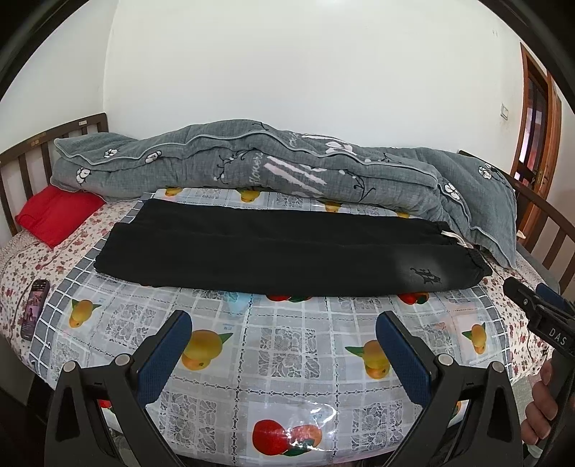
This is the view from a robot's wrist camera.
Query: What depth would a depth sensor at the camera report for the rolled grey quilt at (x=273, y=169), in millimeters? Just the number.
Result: 574
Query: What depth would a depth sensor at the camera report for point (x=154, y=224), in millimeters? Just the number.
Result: 459
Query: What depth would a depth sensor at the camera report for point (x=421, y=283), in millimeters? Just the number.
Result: 359
